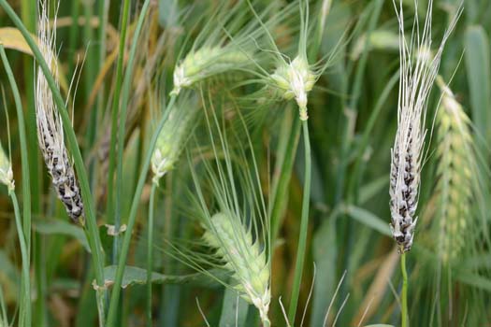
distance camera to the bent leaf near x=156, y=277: 0.524 metres
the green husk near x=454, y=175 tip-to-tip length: 0.098 metres
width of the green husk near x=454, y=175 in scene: 0.017 metres
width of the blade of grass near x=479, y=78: 0.013 metres
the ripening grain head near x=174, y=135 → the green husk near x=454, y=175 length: 0.162 metres
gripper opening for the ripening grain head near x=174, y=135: 0.013 metres
